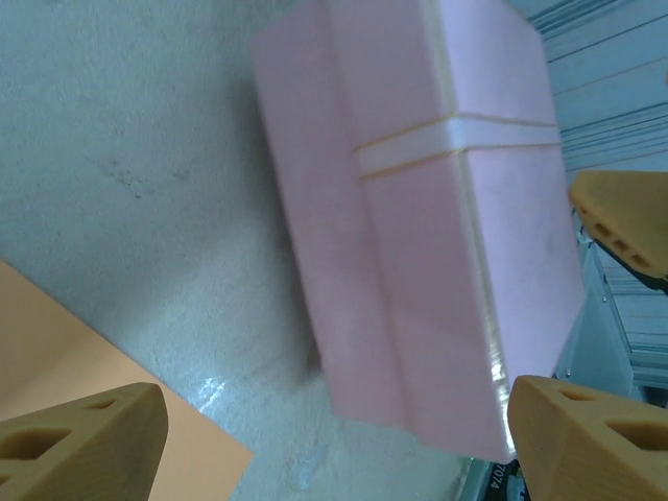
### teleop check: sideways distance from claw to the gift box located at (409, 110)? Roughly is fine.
right: 2 cm

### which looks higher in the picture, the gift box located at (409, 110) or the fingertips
the gift box located at (409, 110)

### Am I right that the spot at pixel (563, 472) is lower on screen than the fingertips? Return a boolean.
true

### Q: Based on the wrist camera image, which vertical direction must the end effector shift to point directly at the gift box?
up

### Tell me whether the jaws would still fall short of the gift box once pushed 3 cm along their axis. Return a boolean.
true

